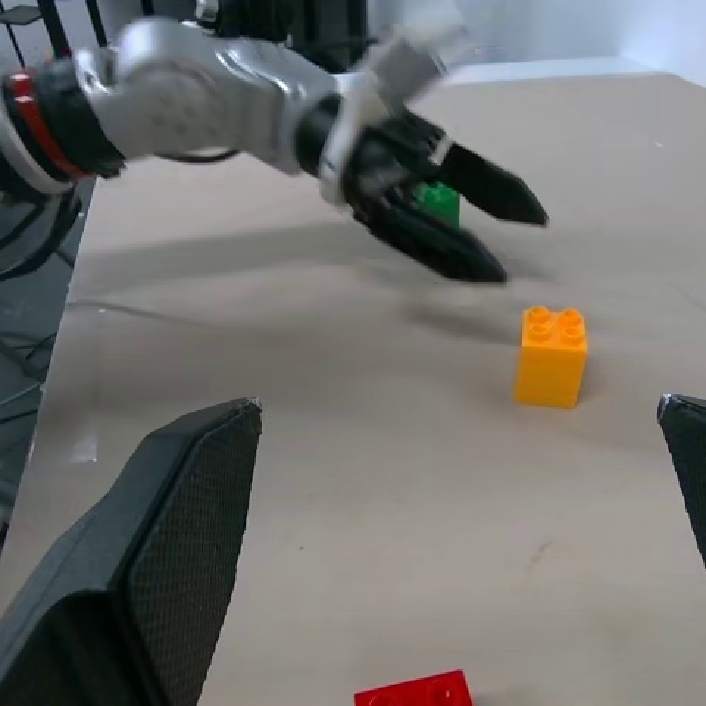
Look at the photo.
The span of the block at 552,356 from edge to edge is 3 centimetres.
Based on the photo, the length of the block at 552,356 is estimated at 5 centimetres.
